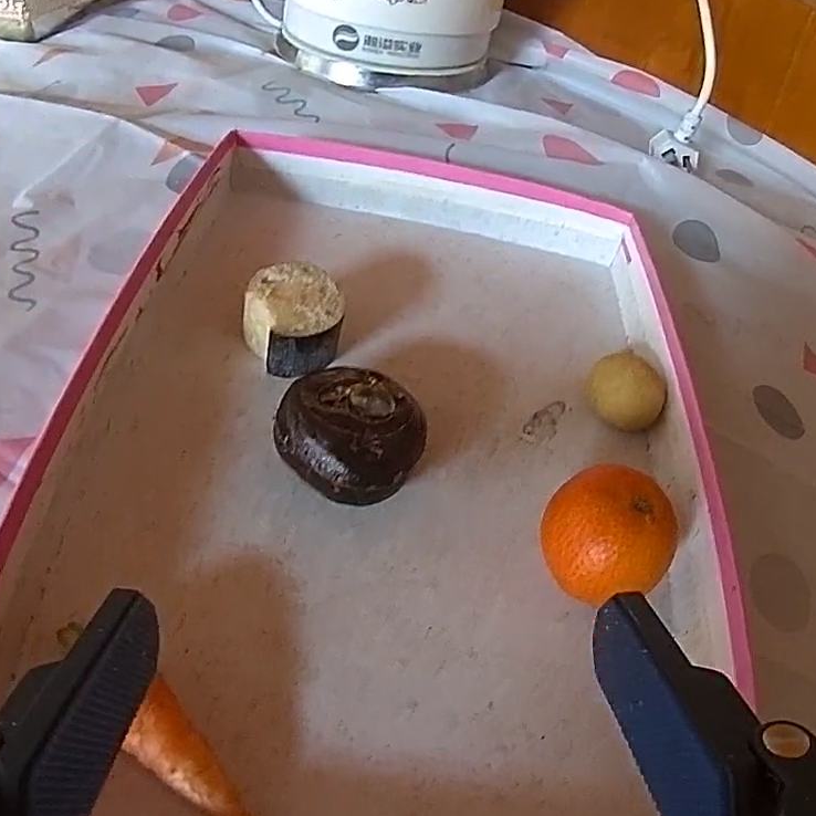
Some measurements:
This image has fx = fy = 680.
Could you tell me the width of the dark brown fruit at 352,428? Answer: 1.6 inches
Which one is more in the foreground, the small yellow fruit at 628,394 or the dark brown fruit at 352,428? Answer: The dark brown fruit
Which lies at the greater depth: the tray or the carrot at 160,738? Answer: The tray
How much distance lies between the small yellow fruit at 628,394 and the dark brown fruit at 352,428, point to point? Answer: 3.9 inches
